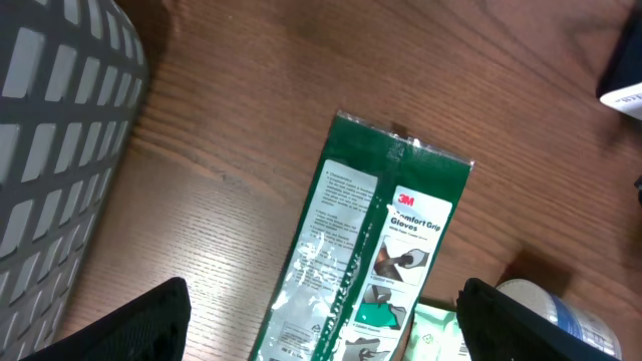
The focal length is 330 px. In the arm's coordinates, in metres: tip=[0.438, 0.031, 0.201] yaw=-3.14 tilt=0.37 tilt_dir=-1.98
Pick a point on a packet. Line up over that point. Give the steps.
Packet: at (388, 182)
Spot straight below the gripper: (287, 190)
Gap right in the image: about 0.091 m
Gap up in the image: about 0.009 m
Image right, in the arm's axes = (cos(yaw), sin(yaw)) = (cos(-3.14), sin(-3.14)) = (-1.000, -0.002)
Image up, in the arm's axes = (-sin(yaw), cos(yaw)) = (0.002, -1.000)
Move = gap right * image right + gap up * image up = 0.091 * (-1.000, -0.002) + 0.009 * (0.002, -1.000) = (-0.091, -0.009) m
New position = tip + move = (0.438, 0.031) + (-0.091, -0.009) = (0.347, 0.022) m
Distance to move = sqrt((-0.091)^2 + (-0.009)^2) = 0.091 m
Lined up before the move (within 0.02 m)? 0.091 >= 0.02, so no
